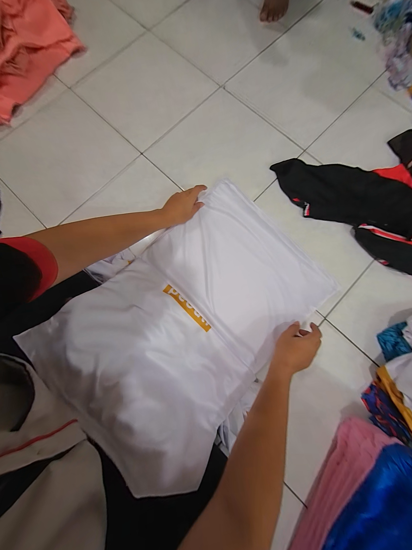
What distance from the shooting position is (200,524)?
257 millimetres

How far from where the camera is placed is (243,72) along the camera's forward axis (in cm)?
70.4

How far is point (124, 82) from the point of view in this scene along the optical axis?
0.654m

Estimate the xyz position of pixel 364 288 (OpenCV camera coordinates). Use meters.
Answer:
(0.484, 0.042, 0.555)

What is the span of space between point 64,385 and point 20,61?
41.06 inches

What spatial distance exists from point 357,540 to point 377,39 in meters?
1.590

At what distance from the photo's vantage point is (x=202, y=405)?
439 millimetres

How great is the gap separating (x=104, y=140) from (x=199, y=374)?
85.1 centimetres

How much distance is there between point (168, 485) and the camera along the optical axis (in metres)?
0.322

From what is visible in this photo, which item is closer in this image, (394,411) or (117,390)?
(117,390)

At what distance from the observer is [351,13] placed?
2.552ft

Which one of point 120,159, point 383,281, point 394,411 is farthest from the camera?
point 120,159

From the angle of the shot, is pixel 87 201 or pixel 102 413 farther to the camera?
pixel 87 201

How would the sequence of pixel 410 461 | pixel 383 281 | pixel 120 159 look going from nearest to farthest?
pixel 410 461 → pixel 383 281 → pixel 120 159

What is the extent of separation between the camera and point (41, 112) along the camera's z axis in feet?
2.226

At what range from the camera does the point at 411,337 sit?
1.549 ft

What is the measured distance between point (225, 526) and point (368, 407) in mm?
485

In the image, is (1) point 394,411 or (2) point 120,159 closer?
(1) point 394,411

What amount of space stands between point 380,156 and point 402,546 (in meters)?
0.982

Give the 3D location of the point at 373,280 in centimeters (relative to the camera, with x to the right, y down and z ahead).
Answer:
(51.1, 1.6, 55.6)

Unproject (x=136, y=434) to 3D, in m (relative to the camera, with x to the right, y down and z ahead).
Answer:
(-0.138, 0.319, 0.364)

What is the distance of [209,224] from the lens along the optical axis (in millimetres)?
571

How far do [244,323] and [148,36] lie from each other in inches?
45.57
